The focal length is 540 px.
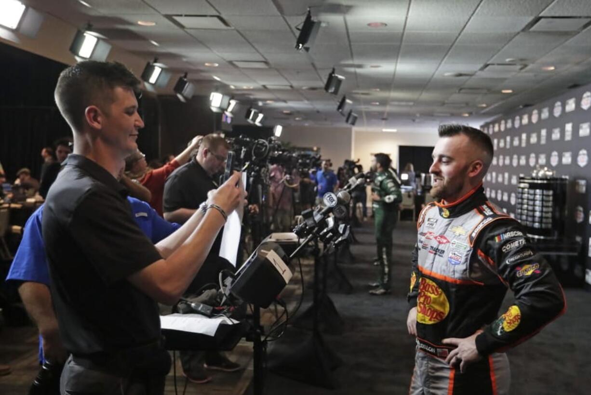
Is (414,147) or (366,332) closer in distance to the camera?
(366,332)

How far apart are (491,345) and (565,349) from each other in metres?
3.37

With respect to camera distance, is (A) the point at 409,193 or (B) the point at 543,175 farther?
(A) the point at 409,193

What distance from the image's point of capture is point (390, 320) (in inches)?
196

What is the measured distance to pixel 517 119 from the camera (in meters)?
11.1

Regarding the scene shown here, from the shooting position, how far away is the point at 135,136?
1.30m

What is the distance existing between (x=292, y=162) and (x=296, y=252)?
5.03 metres

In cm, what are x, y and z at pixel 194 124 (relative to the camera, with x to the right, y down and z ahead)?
(-199, -143, 1055)

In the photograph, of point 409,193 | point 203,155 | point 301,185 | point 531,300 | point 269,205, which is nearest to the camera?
point 531,300

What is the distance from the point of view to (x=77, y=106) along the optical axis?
1.20 metres

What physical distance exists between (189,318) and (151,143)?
8.76m

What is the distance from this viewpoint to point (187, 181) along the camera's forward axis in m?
3.35

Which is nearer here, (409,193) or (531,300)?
(531,300)

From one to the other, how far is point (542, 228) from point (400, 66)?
113 inches

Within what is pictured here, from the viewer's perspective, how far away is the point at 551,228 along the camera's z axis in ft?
23.6

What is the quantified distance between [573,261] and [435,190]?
19.6 feet

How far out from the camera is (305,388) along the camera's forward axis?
11.3 ft

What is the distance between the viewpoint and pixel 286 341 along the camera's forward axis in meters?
4.23

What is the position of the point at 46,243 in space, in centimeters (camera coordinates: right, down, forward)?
(-53, 10, 114)

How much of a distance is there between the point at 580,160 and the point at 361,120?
9732mm

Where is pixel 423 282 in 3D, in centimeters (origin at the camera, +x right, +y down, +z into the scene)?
(43, 28, 179)

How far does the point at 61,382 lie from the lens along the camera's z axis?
1.27 metres

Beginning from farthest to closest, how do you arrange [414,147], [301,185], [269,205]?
1. [414,147]
2. [301,185]
3. [269,205]
